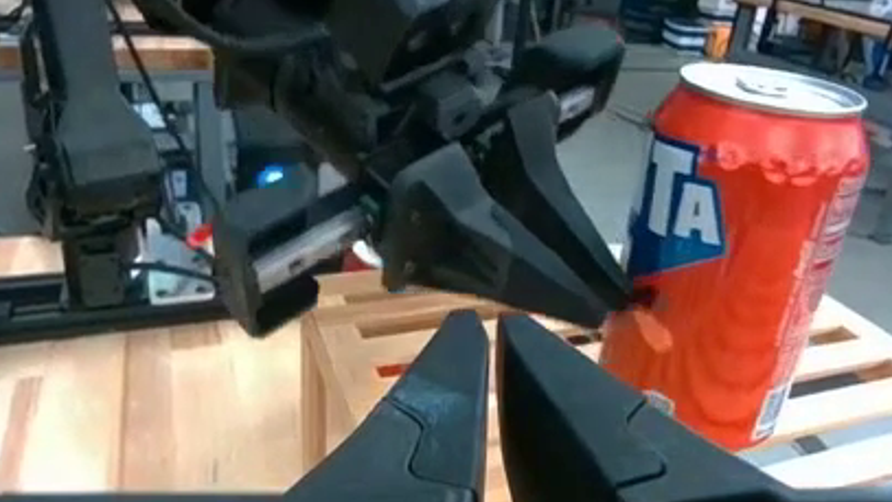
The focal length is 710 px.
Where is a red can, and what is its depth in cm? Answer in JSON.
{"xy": [759, 147], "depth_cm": 20.3}
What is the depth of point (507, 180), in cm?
26.0
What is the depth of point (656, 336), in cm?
23.5
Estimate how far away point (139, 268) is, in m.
0.579
